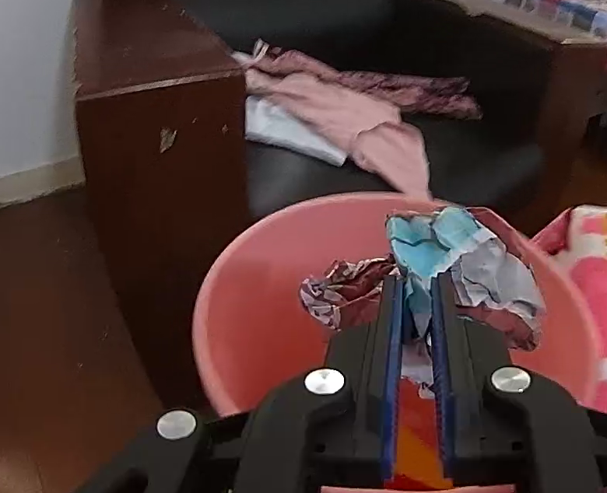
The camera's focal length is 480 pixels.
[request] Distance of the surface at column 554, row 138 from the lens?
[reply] Estimated at 79.1 centimeters.
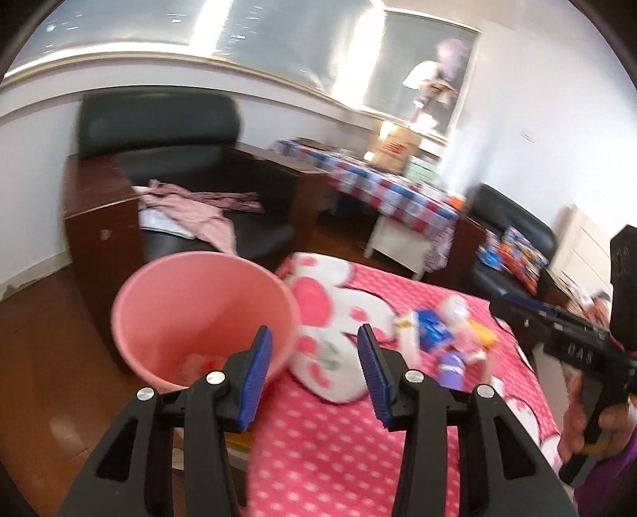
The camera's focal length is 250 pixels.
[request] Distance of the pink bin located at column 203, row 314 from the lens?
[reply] Estimated at 37.7 centimeters.
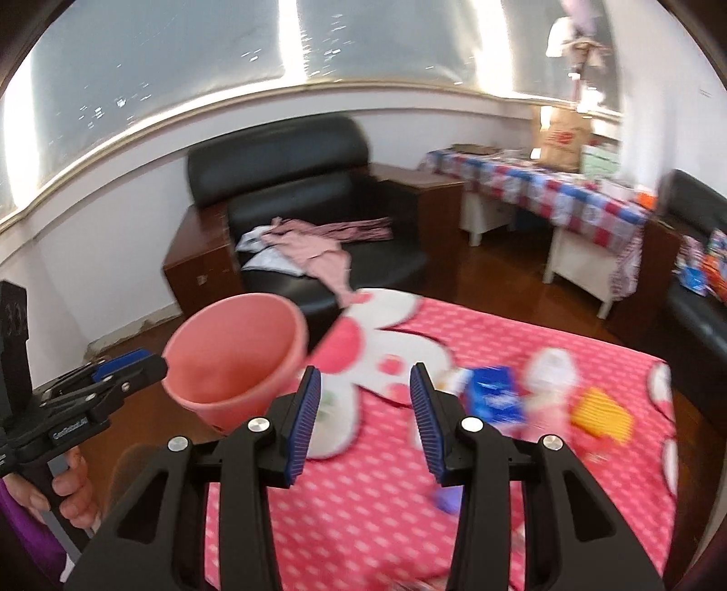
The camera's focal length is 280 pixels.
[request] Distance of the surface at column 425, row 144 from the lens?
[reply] Estimated at 151.9 centimeters.
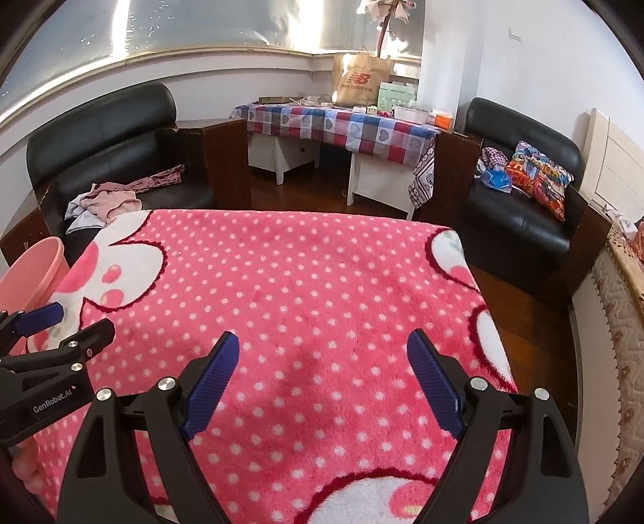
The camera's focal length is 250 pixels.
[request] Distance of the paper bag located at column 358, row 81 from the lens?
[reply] Estimated at 119.9 centimeters.
